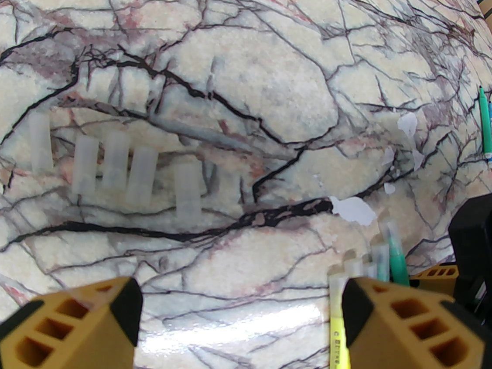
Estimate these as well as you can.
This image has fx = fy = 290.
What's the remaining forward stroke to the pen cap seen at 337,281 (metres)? Approx. 0.066 m.
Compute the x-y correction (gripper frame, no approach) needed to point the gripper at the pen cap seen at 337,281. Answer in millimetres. Move 80 mm to the right and 97 mm down.
